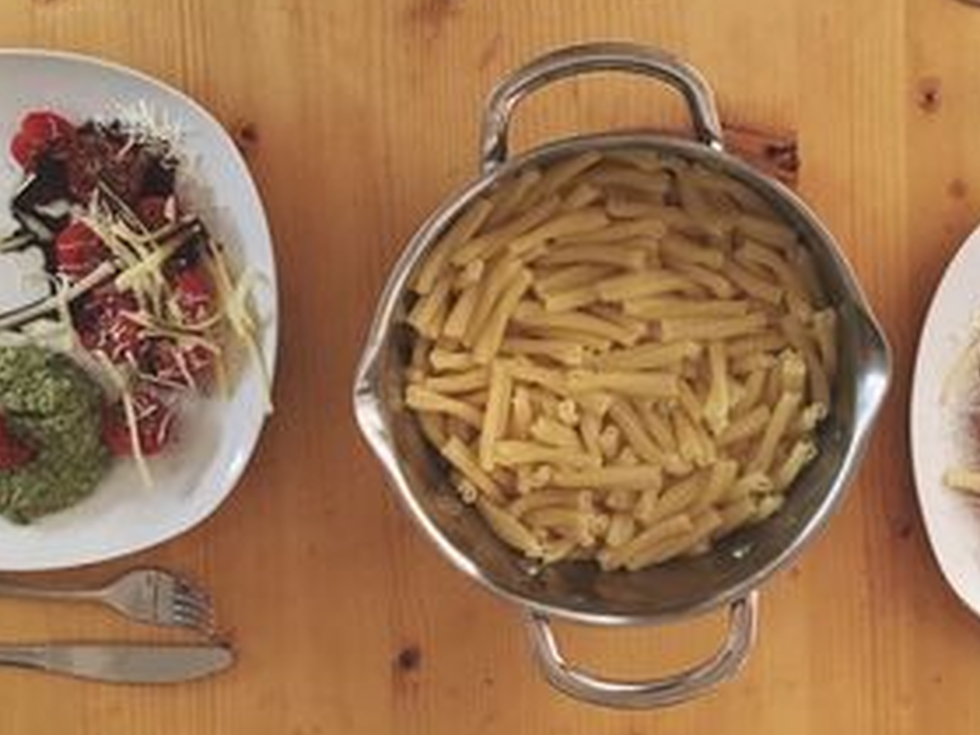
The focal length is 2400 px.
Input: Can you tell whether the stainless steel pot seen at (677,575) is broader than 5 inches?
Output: Yes.
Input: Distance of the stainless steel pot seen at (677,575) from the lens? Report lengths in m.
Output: 1.120 meters.
